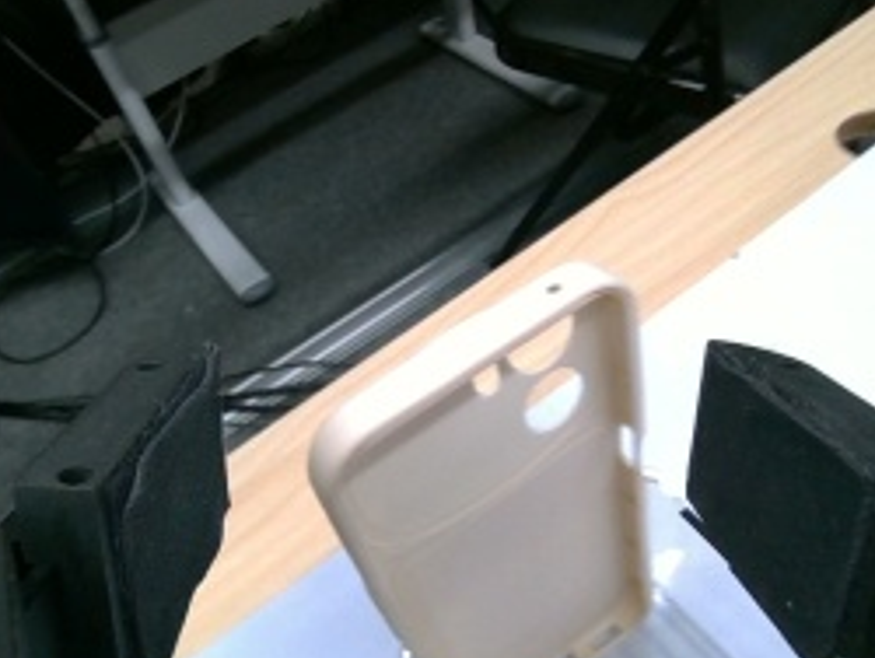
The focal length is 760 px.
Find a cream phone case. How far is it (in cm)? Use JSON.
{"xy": [477, 456], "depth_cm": 18.6}
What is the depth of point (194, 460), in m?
0.10
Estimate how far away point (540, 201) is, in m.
1.09
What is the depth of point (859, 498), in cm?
7.6
